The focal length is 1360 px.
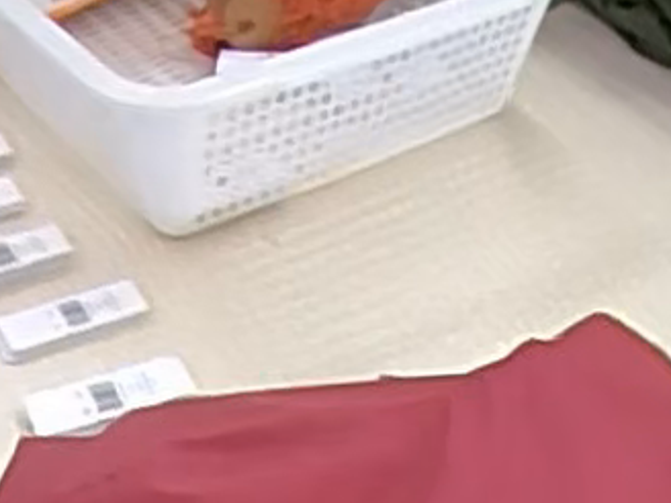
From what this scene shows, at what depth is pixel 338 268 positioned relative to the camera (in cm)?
82.2

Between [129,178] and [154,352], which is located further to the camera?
[129,178]

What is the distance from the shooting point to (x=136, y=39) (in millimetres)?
1037

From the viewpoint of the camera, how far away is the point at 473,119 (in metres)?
0.91

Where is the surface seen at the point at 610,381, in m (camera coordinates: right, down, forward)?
(0.108, 0.051, 0.552)

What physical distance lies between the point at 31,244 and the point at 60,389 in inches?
4.82

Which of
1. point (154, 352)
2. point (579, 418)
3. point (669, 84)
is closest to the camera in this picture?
point (579, 418)

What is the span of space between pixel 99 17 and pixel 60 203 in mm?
212

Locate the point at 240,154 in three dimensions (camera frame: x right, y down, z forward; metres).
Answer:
(-0.056, -0.057, 0.796)

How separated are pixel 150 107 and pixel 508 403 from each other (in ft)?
0.99

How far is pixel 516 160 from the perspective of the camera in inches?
35.26

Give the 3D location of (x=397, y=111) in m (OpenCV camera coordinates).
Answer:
(0.039, -0.087, 0.852)

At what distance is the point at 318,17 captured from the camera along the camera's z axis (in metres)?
0.97

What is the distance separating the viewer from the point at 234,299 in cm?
80.3

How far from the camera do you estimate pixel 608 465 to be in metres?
0.52

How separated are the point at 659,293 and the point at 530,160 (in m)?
0.13

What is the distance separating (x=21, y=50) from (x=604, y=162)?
37.6cm

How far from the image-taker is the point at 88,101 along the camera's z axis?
0.79 meters

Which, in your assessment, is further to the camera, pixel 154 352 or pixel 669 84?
pixel 669 84

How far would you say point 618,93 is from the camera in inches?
37.87

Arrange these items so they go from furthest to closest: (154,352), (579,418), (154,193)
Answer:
(154,193) → (154,352) → (579,418)

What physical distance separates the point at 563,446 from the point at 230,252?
0.35m
